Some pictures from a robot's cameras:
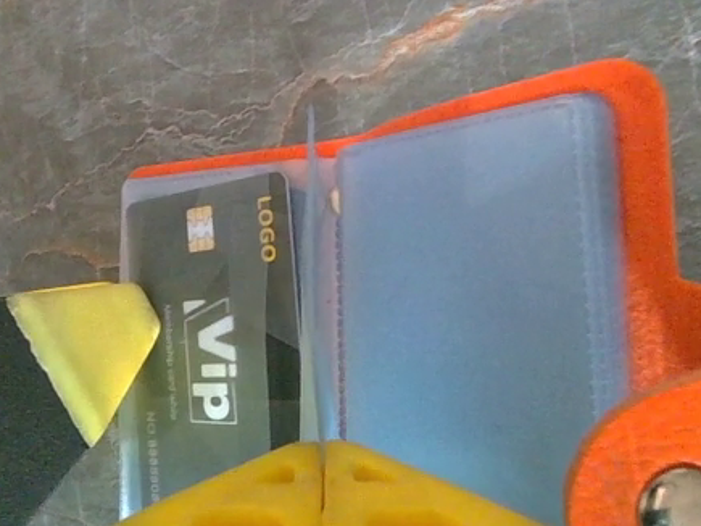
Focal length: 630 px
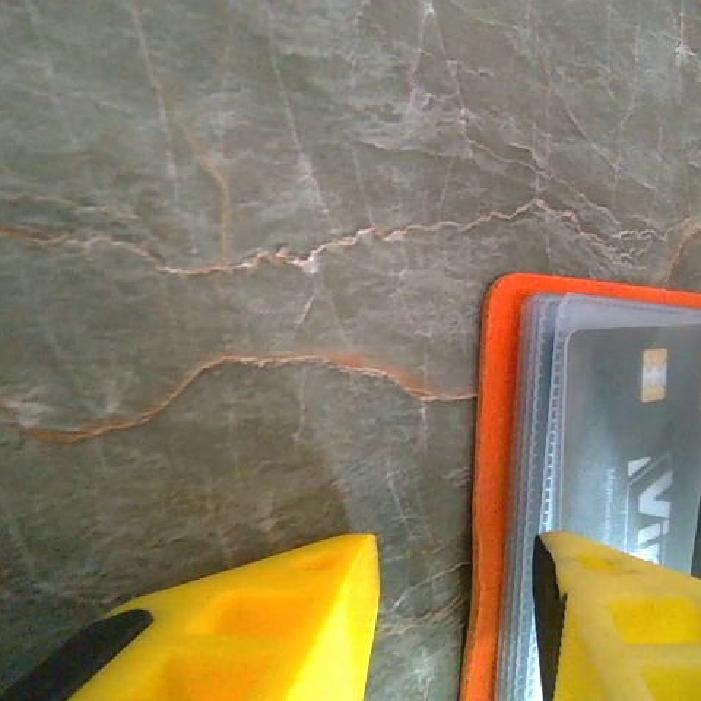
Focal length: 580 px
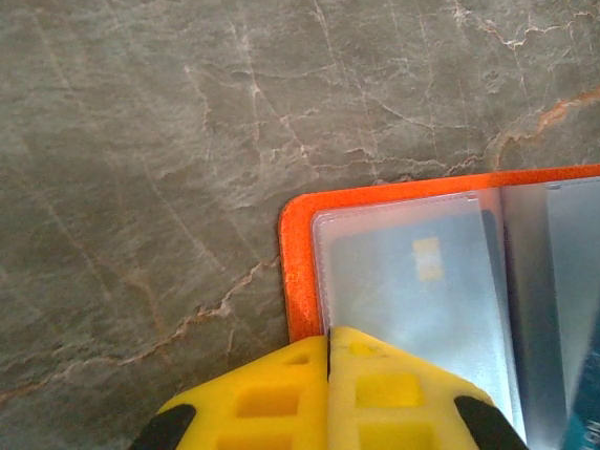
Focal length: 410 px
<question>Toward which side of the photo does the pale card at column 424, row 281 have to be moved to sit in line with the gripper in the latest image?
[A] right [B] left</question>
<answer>B</answer>
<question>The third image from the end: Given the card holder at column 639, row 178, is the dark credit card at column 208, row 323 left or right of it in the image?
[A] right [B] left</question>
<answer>B</answer>
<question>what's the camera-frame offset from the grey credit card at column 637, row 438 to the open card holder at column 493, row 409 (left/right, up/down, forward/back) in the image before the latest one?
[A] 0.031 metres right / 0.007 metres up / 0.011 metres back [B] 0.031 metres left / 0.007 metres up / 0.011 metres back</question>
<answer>B</answer>
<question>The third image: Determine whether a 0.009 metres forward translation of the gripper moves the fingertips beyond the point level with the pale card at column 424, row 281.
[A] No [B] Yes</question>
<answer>A</answer>
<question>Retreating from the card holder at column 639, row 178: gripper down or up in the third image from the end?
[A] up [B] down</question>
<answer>B</answer>
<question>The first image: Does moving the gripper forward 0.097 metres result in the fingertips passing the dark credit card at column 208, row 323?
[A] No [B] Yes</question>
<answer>B</answer>
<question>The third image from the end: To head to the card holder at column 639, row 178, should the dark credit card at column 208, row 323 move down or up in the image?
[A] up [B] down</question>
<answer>A</answer>
